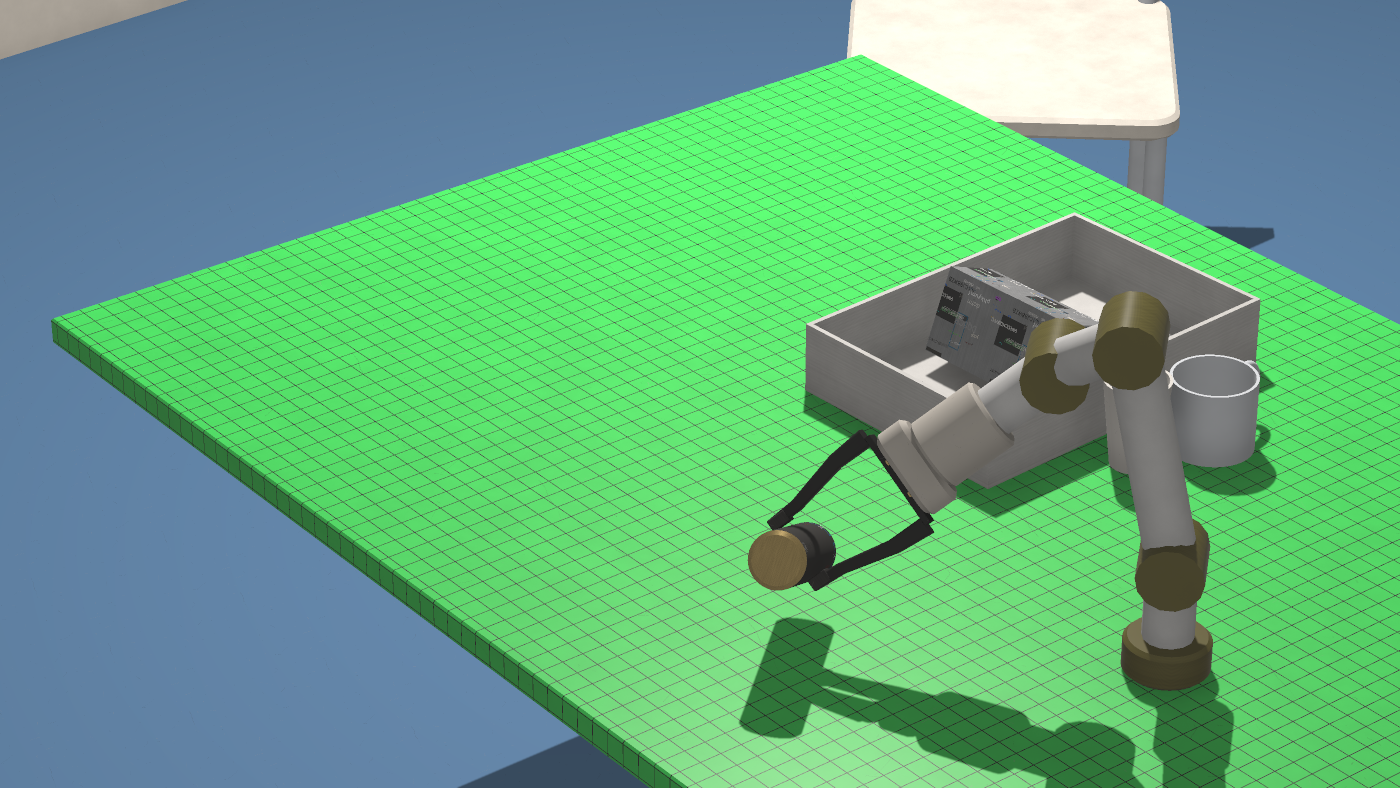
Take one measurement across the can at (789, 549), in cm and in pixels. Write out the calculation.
Actual size ≈ 5.1 cm
Opposite edges: (782, 528), (801, 583)
Apparent size = √((801 − 782)² + (583 − 528)²) = 58 px
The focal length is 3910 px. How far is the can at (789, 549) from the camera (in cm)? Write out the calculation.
Distance = focal length × actual size ÷ apparent size = 3910 × 5.1 ÷ 58 = 343.8 cm
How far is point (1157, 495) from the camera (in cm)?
335.9
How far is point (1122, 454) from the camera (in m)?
3.76
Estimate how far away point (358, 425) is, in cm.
385.4
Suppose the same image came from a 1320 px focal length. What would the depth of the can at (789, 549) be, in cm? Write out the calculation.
Distance = focal length × actual size ÷ apparent size = 1320 × 5.1 ÷ 58 = 116.1 cm
